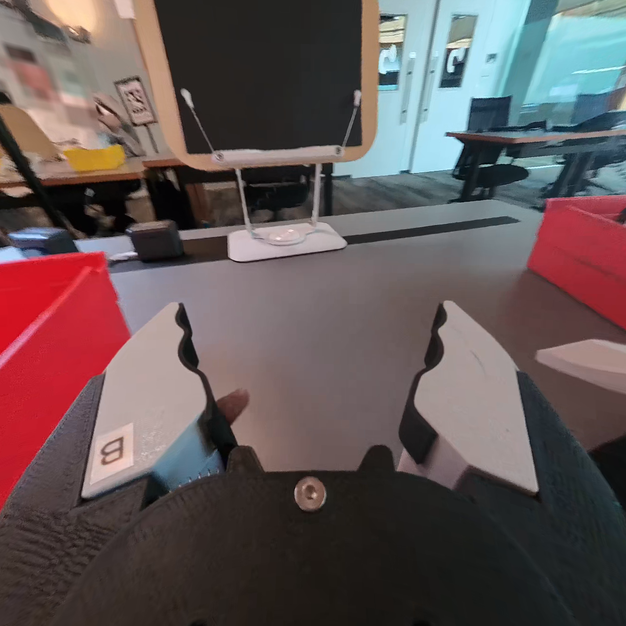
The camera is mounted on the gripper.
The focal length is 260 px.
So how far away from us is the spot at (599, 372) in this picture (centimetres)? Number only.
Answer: 11.9
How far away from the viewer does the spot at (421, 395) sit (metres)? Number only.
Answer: 0.073
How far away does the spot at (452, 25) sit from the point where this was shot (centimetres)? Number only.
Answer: 371.2
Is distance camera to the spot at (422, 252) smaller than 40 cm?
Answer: no
